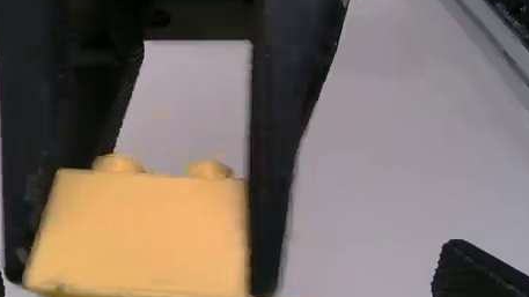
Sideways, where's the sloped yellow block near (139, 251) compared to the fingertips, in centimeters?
Something like 1.2 cm left.

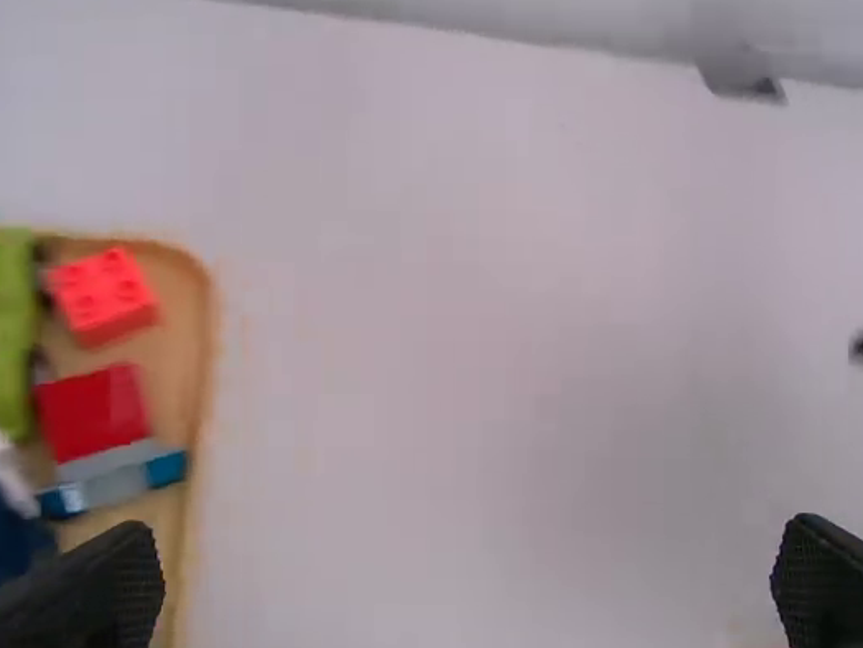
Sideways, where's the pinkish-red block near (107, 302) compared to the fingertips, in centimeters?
Something like 14.7 cm left.

